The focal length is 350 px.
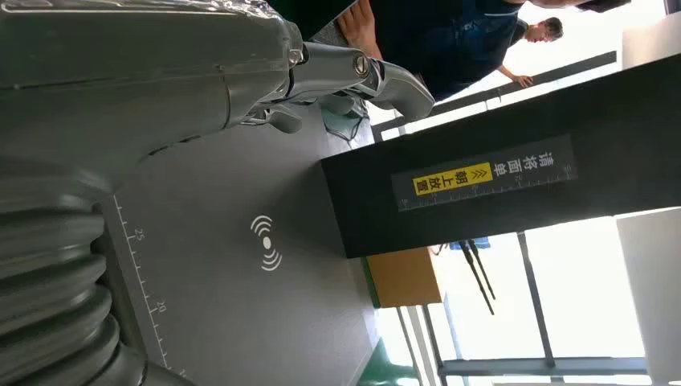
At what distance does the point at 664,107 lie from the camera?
34.1 centimetres

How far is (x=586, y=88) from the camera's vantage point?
36.3 centimetres

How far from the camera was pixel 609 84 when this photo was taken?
0.355 metres
